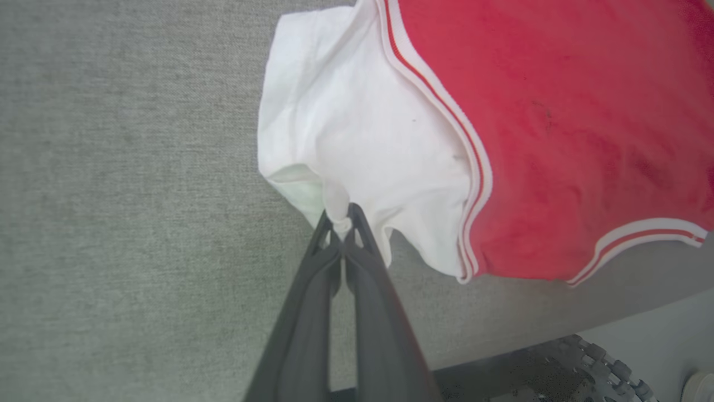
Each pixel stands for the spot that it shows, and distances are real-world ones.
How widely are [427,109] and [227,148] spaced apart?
99 mm

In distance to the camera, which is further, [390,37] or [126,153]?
[390,37]

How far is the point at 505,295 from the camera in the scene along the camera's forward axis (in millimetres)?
153

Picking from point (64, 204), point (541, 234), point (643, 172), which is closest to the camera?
point (64, 204)

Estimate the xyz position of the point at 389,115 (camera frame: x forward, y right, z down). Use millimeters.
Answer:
(137, 17, -39)

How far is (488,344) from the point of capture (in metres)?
0.15

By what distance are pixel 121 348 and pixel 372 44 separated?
17.9 centimetres

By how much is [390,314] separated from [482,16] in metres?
0.17

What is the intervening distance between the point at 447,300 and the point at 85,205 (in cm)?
17.4

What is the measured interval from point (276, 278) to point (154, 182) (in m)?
0.07

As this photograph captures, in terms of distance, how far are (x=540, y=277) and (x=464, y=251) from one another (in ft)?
0.17

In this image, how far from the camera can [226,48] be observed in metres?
0.13

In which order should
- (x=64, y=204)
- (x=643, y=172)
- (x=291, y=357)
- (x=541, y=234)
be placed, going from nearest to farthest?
1. (x=291, y=357)
2. (x=64, y=204)
3. (x=541, y=234)
4. (x=643, y=172)

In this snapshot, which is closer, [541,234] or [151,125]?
[151,125]

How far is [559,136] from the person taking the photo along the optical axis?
0.515ft

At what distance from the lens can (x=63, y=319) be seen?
104mm

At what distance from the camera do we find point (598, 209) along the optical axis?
16.0cm

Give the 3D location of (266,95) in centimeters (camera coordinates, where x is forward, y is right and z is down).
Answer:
(12.5, -4.1, -4.5)

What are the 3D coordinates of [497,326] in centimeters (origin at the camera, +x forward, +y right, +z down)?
(15.1, 8.0, 7.6)

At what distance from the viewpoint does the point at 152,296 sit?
0.11 metres

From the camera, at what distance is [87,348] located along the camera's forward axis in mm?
106

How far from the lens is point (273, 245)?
0.410 feet

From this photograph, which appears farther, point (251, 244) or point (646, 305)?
point (646, 305)
